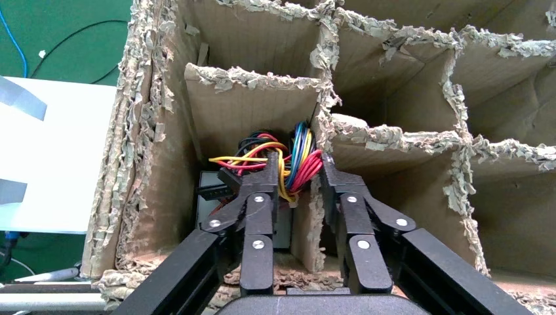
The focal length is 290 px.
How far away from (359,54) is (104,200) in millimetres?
172

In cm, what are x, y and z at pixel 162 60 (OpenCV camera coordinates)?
(-5.9, -5.0, 14.2)

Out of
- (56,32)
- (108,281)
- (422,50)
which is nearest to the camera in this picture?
(108,281)

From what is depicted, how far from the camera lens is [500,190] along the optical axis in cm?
20.4

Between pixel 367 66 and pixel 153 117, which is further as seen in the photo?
pixel 367 66

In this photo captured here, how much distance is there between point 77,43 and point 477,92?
4.726 feet

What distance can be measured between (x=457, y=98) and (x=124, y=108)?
0.173 metres

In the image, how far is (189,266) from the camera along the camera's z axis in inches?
3.02

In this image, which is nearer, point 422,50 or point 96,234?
point 96,234

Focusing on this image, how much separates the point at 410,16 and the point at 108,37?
51.61 inches

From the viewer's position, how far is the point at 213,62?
0.698 feet

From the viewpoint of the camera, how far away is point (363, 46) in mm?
186

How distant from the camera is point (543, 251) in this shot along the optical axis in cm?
17.9

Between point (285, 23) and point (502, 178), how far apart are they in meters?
0.179

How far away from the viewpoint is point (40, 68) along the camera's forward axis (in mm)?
1142

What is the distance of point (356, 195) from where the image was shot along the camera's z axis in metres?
0.111

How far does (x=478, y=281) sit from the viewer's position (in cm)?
7.0

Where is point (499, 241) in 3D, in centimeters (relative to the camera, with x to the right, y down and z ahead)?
(16.0, 5.9, 20.6)

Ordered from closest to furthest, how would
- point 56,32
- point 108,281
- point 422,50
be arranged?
point 108,281 → point 422,50 → point 56,32

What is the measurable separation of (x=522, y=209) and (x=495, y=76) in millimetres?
96

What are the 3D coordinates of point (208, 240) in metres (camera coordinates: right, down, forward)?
(-0.022, 0.024, 0.087)

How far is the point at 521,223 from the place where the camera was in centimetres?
19.1

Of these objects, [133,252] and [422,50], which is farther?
[422,50]
